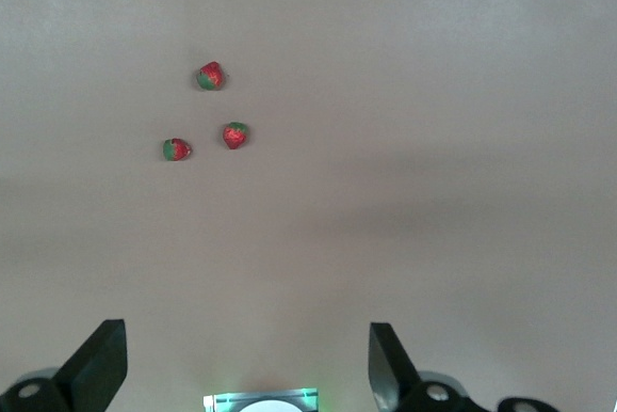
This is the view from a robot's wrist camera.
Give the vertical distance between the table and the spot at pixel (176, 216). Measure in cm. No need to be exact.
0 centimetres
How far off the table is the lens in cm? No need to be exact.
58 centimetres
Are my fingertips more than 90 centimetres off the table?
no
